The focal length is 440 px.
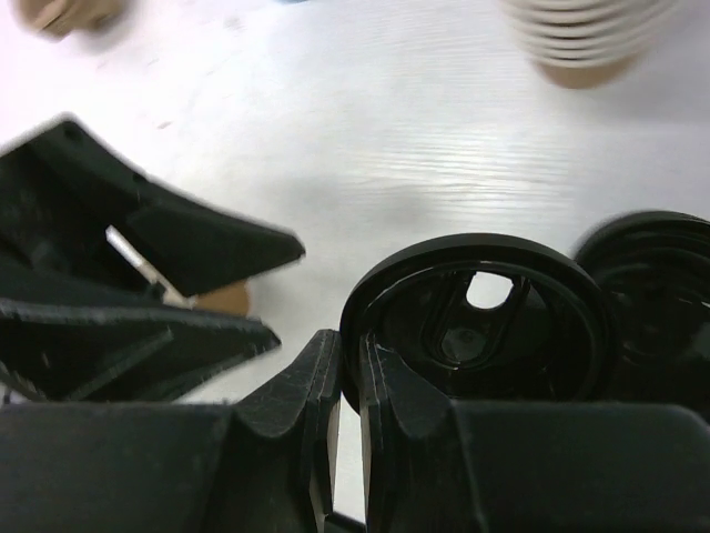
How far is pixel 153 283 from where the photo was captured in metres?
0.229

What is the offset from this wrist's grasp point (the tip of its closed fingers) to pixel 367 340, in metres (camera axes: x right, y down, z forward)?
(0.007, 0.003, -0.020)

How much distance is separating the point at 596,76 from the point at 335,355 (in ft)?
0.759

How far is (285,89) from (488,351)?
32.2 centimetres

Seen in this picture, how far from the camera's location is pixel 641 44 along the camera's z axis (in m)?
0.195

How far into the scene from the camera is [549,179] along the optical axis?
0.299 meters

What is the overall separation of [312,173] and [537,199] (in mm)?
186

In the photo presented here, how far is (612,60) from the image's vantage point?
20.4 centimetres

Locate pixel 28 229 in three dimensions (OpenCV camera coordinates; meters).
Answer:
(-0.133, -0.015, 0.176)

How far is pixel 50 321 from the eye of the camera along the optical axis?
0.148m

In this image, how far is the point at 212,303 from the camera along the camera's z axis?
0.369 meters

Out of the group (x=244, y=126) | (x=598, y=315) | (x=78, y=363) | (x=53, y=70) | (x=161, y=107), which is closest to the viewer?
(x=598, y=315)

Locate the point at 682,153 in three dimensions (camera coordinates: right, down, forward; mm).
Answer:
(202, -68, 265)

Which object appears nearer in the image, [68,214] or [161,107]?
[68,214]

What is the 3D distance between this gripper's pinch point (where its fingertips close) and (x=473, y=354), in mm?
47

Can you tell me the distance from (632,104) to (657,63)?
26 millimetres

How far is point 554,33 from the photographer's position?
18.7cm

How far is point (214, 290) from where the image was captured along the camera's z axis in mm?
215

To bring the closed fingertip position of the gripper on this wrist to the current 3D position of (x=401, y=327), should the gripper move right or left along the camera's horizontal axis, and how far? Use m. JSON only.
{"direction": "right", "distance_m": 0.019}

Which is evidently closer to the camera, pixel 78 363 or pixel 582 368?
pixel 582 368

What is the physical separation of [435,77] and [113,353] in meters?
0.287

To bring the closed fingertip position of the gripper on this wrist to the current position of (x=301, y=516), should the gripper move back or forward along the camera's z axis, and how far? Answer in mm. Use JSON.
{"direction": "back", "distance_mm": 89}

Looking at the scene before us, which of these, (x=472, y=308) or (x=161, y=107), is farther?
(x=161, y=107)

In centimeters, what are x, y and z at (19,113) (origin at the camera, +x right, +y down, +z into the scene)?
(-44.6, -20.2, 57.7)

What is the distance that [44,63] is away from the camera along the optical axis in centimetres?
54.4

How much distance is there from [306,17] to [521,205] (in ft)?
0.800

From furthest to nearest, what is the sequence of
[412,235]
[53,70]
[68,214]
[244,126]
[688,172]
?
[53,70] > [244,126] > [412,235] > [688,172] > [68,214]
